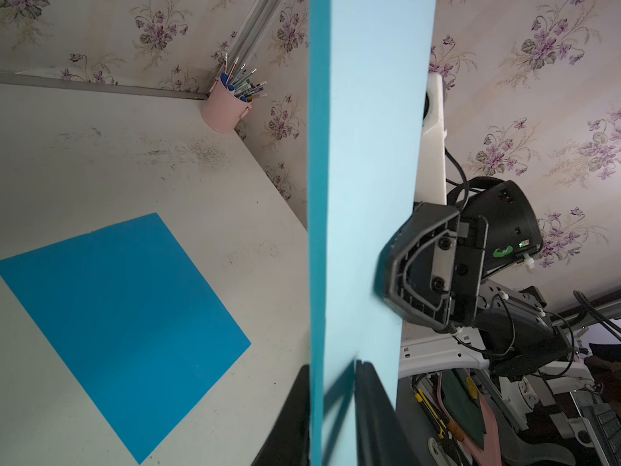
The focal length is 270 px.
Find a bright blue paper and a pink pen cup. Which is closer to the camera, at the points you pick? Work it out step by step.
Bright blue paper: at (118, 299), depth ≈ 40.5 cm
Pink pen cup: at (224, 109), depth ≈ 72.1 cm
Depths: 40.5 < 72.1
Closer to the camera: bright blue paper
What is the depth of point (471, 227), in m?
0.181
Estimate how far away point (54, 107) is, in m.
0.482
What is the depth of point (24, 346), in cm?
31.8
